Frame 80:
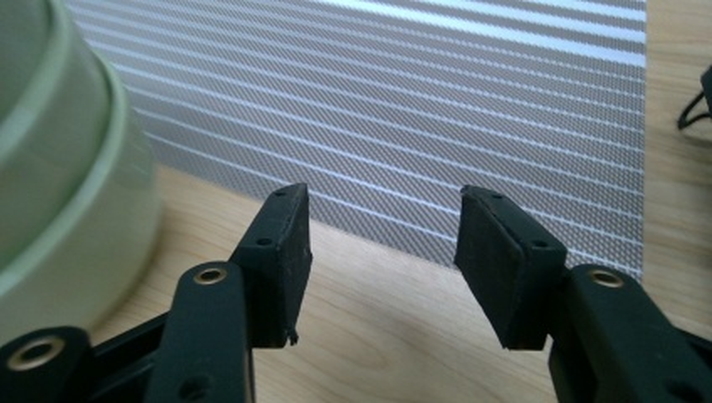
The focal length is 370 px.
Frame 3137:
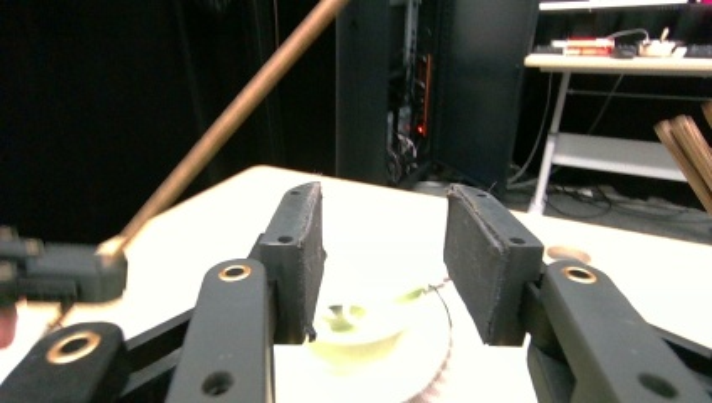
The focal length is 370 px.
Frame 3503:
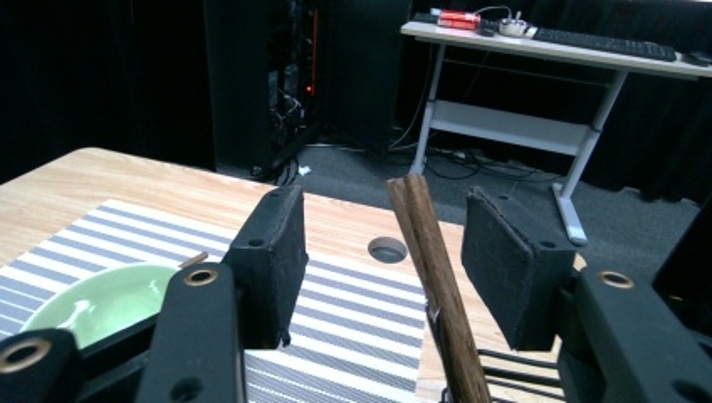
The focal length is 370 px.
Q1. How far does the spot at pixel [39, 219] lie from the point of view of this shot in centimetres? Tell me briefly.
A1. The camera is 46.0 cm from the spot at pixel [39, 219].

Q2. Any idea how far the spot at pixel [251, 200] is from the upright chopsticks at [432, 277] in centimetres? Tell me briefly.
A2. 39.4 cm or so.

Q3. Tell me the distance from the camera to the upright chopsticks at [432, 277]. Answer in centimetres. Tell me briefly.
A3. That's 18.0 cm.

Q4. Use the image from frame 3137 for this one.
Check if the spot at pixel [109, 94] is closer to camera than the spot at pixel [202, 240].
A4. no

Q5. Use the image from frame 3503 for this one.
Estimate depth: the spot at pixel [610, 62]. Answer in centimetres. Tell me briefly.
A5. Maybe 112.2 cm.

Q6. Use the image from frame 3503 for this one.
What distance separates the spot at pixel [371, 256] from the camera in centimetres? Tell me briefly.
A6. Somewhere near 44.9 cm.

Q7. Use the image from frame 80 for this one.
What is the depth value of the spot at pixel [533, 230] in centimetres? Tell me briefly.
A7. I'd estimate 7.8 cm.

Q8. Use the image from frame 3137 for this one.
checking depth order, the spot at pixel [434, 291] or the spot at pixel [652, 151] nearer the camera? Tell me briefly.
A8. Closer: the spot at pixel [434, 291]

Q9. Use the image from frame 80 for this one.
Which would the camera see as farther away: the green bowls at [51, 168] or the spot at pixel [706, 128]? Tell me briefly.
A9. The spot at pixel [706, 128], by depth.

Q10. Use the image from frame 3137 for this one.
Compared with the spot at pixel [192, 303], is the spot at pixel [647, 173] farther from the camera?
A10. yes

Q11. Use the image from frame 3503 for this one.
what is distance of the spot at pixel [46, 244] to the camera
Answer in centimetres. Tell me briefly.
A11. Roughly 42.4 cm.

